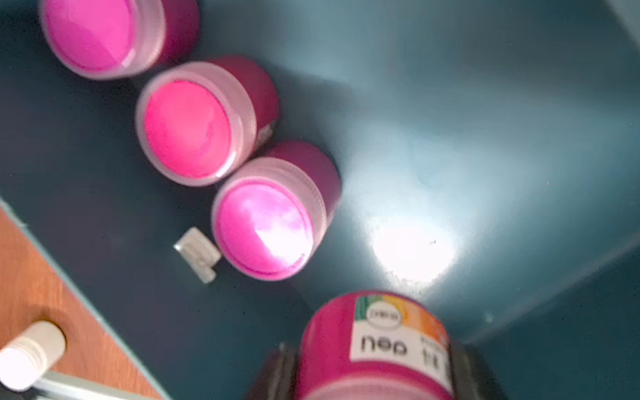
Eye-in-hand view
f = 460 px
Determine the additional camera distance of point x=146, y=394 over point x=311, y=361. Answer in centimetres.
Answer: Roughly 33.1 centimeters.
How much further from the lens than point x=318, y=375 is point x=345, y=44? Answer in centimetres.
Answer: Roughly 10.9 centimeters.
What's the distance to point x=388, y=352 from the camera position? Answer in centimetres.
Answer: Roughly 9.0 centimeters.
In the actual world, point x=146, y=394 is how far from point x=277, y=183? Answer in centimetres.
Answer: Roughly 30.1 centimeters.
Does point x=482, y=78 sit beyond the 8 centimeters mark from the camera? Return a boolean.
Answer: True
